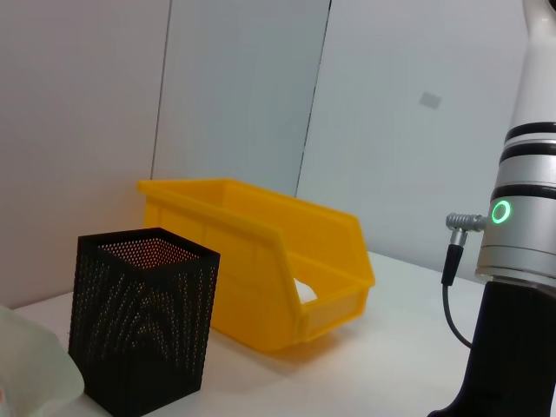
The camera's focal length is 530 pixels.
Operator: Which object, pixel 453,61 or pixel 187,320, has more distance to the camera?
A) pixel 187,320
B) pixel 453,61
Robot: B) pixel 453,61
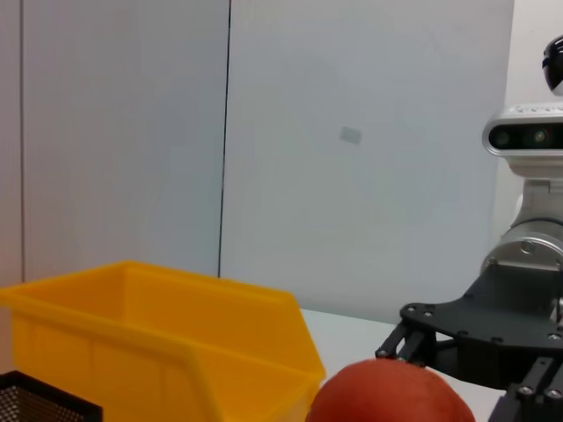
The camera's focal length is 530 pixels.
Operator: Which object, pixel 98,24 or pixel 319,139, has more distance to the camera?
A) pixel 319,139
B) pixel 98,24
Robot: A) pixel 319,139
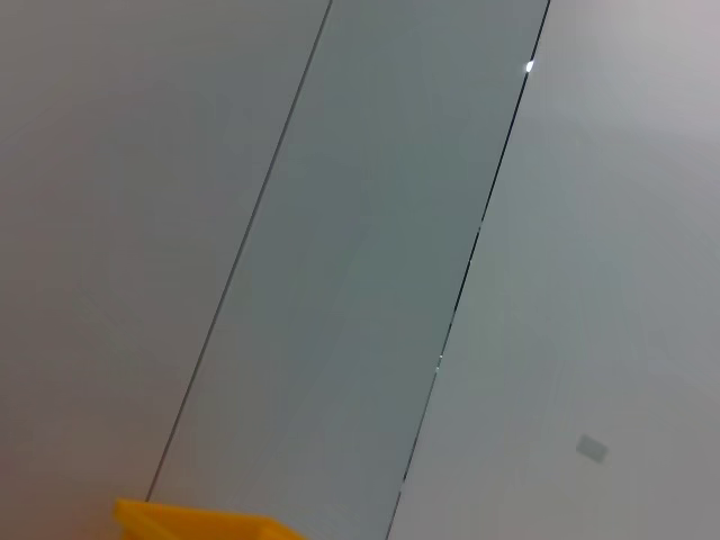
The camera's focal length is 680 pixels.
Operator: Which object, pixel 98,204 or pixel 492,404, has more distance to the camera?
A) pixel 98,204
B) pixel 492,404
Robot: B) pixel 492,404
